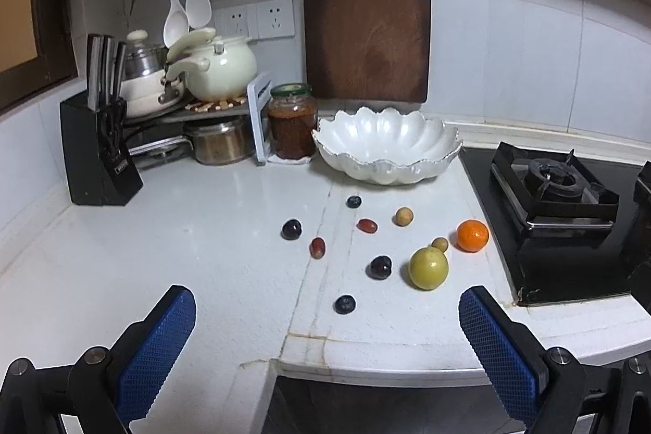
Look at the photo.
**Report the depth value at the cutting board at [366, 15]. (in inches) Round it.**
23 in or so.

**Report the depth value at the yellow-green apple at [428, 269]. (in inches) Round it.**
13 in or so.

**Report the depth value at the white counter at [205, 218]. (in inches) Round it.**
19 in or so.

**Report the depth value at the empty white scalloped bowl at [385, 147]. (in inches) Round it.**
27 in or so.

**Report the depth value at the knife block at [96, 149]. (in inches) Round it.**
18 in or so.

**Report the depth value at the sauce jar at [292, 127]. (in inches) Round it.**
24 in or so.

